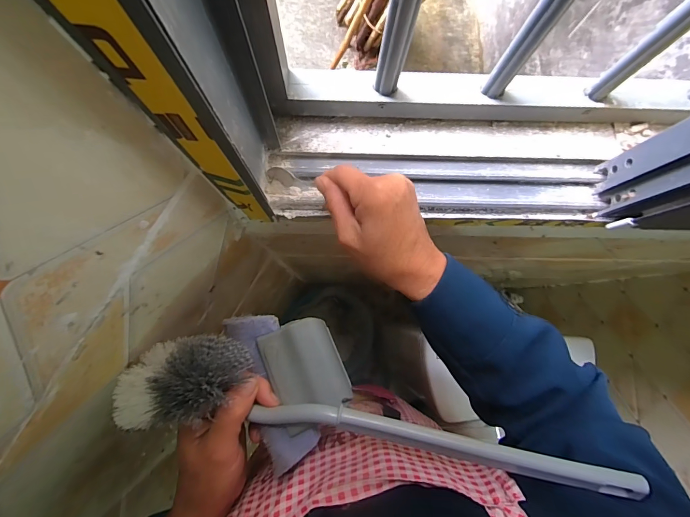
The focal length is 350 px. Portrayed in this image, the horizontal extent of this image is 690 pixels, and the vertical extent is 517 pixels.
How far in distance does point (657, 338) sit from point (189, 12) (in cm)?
99.7

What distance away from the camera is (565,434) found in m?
0.273

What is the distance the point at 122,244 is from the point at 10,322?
59mm

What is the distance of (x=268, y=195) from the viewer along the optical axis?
337mm

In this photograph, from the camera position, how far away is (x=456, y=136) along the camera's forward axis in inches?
14.72

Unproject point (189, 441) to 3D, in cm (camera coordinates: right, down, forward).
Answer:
(-11.6, 13.7, 25.8)

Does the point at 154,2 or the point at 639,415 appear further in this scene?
the point at 639,415

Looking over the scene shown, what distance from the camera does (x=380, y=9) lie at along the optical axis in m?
1.356

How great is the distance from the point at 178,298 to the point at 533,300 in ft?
4.045

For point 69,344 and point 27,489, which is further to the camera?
point 27,489

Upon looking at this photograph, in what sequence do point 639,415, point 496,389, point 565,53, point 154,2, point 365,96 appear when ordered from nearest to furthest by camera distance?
point 154,2 → point 496,389 → point 365,96 → point 639,415 → point 565,53

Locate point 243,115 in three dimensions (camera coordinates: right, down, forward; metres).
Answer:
(-0.074, -0.104, 0.252)

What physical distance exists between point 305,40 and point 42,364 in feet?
6.278

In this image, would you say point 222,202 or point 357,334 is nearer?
point 222,202

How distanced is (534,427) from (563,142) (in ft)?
0.962

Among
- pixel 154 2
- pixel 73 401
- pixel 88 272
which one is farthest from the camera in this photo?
pixel 73 401

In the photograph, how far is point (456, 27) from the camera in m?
1.685

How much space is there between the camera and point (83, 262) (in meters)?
0.172

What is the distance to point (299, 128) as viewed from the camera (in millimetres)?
372

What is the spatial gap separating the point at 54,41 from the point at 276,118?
273mm

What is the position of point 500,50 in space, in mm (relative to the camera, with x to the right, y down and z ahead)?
(655, -875, 1452)

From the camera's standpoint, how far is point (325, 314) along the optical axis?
1226 millimetres

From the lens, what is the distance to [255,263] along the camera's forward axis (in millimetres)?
473
